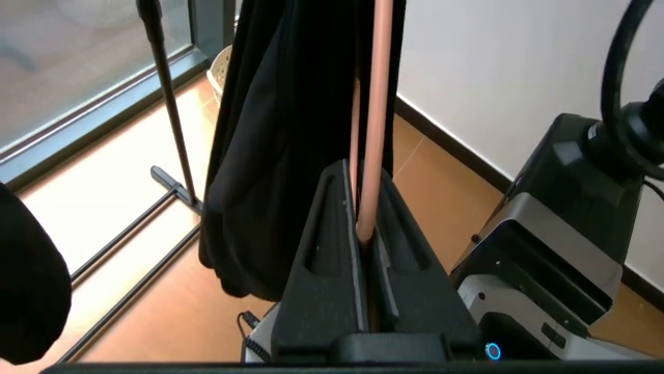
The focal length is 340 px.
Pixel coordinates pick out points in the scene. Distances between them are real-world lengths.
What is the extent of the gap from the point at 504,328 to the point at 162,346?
1.005 meters

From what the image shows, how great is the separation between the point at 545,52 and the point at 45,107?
5.769ft

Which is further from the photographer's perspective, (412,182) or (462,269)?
(412,182)

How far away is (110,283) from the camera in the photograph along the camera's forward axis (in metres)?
1.046

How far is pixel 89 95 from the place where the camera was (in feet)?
4.161

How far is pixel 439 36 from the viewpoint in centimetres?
140.8

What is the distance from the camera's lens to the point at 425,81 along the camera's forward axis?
1.582 metres

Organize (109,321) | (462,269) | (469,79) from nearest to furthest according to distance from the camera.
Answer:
(462,269), (109,321), (469,79)

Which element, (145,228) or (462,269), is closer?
(462,269)

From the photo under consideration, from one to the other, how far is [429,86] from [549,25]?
55.2 centimetres

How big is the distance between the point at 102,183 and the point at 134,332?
1.787 feet

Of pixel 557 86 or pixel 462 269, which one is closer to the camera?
pixel 462 269

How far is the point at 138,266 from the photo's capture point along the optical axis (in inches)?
42.92

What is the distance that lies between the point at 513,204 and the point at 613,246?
13.5 centimetres

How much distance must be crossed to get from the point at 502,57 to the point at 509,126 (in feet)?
0.976

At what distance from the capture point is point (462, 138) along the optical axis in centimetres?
163.0

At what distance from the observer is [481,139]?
61.42 inches

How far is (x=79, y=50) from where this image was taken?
112.3 cm

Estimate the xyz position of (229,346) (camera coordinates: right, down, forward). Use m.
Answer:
(-0.317, 0.506, 1.052)

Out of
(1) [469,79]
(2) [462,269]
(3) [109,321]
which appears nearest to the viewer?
(2) [462,269]

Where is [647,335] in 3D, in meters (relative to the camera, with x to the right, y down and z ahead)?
(1.320, 0.622, 1.387)

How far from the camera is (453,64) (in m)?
1.433

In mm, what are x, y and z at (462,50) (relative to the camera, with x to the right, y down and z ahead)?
(539, -554, 1371)
